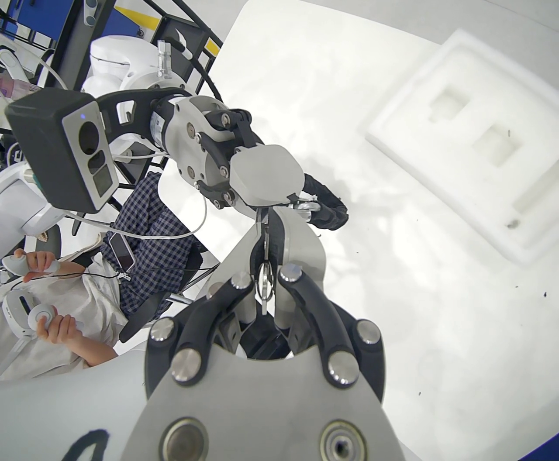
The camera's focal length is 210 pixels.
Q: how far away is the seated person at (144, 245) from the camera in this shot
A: 74.1 centimetres.
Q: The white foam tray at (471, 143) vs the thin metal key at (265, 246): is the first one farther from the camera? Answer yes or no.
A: Yes.
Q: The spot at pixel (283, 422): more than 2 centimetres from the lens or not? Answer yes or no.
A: Yes.
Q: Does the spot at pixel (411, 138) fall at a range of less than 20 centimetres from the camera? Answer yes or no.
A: No.
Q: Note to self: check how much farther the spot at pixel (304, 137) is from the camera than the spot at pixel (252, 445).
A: 39.2 centimetres.
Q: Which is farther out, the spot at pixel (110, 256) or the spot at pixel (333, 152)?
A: The spot at pixel (110, 256).
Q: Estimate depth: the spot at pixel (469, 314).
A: 31.4 centimetres.
